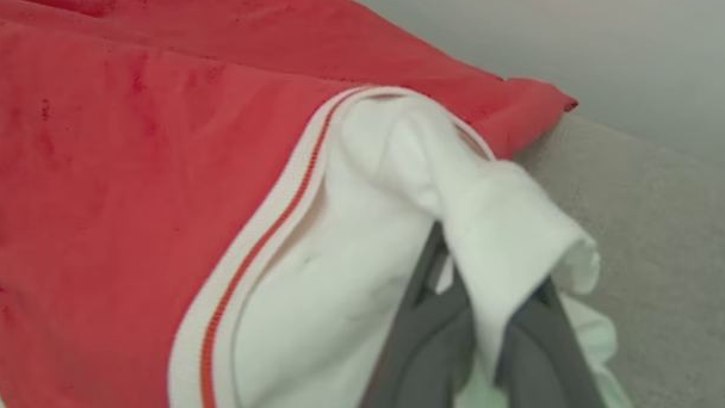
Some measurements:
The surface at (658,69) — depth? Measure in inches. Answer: Estimated at 16.8 in.
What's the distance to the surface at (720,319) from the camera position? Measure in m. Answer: Looks like 0.230 m.
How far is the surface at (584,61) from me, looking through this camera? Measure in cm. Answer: I'd say 46.2 cm.
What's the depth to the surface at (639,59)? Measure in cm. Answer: That's 43.0 cm.
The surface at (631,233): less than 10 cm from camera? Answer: No
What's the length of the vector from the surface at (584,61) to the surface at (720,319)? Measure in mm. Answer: Looks like 289 mm.
